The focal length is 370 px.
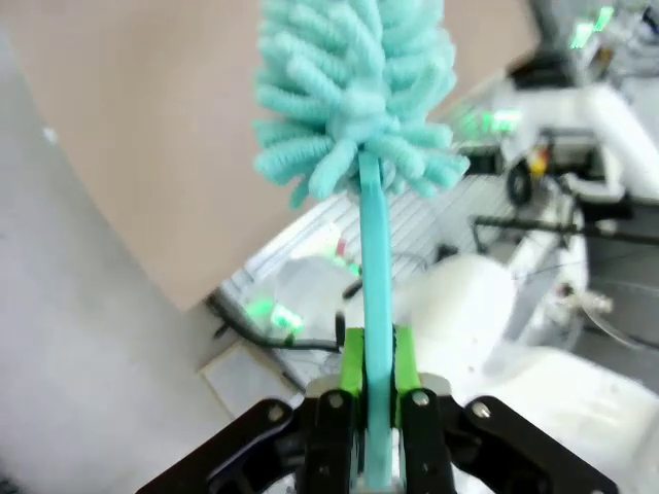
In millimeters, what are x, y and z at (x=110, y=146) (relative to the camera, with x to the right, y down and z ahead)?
(-257, -123, 370)

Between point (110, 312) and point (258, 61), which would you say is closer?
point (258, 61)

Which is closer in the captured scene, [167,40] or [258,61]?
[167,40]

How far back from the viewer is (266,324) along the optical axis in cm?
67.2

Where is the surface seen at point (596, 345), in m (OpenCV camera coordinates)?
(1.361, 0.479, 1.536)

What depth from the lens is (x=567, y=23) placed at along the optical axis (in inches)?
54.95

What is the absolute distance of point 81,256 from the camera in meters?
1.06

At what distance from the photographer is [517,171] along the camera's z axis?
1092mm

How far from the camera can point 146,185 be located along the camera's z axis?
0.40 m

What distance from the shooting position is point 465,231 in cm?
99.6

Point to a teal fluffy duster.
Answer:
(355, 86)

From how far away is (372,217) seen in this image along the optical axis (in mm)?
126

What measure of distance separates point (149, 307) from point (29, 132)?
0.75 meters

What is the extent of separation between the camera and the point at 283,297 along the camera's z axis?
658 millimetres

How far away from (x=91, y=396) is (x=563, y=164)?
3.10m

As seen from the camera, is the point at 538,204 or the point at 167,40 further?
the point at 538,204

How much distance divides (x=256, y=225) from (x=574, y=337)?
95.4 centimetres

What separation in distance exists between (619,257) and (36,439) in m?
4.01
